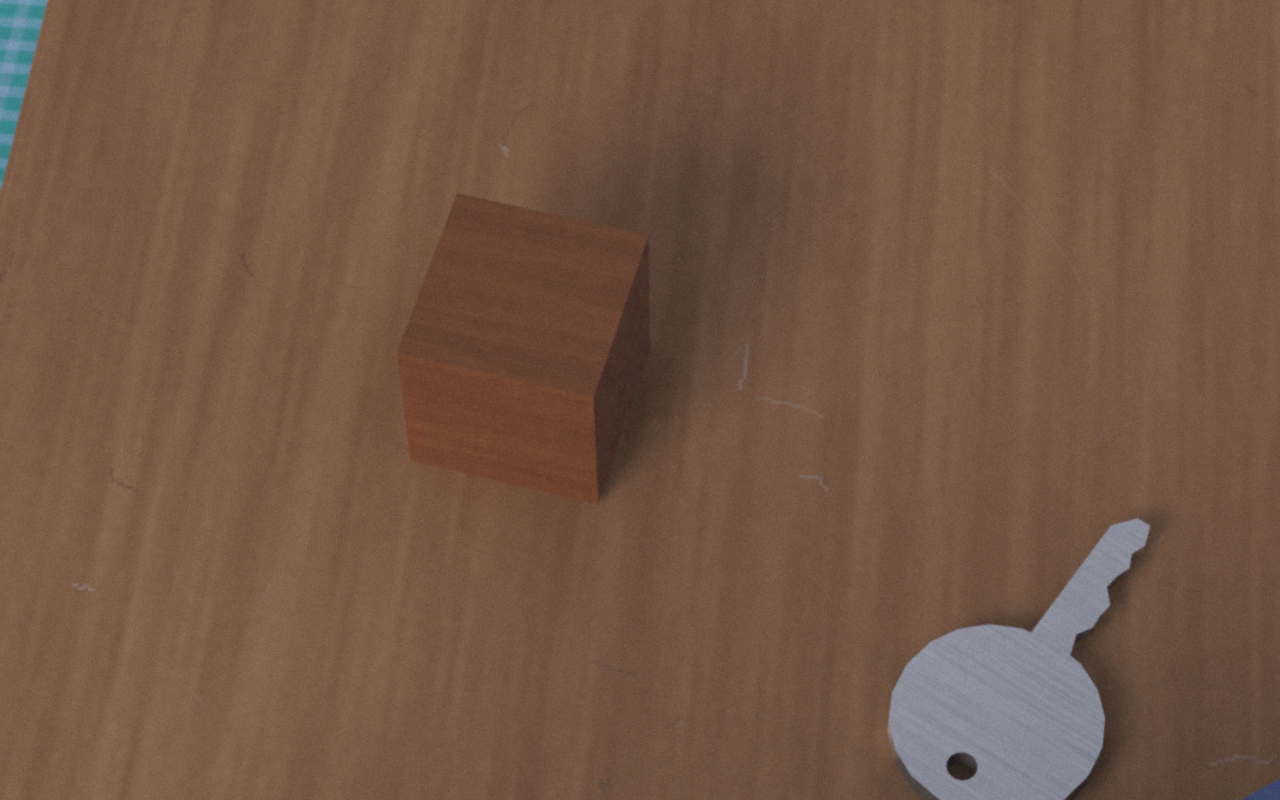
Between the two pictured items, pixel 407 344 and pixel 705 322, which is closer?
pixel 407 344

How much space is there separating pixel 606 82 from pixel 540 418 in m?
0.073

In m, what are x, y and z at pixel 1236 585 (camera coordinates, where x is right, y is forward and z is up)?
(0.079, 0.441, -0.025)

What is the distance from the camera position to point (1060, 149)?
481 millimetres

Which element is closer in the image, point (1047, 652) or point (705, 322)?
point (1047, 652)

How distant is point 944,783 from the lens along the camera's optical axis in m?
0.422

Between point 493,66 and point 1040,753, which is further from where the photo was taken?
point 493,66

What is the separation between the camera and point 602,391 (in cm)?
43.2

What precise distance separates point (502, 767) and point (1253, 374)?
0.119m

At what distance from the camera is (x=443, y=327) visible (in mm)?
433

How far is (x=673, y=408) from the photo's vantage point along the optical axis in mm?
457

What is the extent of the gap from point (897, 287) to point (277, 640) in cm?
10.1

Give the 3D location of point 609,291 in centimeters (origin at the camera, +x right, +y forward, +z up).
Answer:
(-0.4, 43.6, 1.4)

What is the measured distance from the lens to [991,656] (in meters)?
0.432

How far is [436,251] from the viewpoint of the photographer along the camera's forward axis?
0.439 metres

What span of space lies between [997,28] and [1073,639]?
0.344ft

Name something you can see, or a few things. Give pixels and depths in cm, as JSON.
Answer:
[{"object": "key", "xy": [1012, 696], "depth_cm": 42.9}]

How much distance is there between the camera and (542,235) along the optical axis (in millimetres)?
441
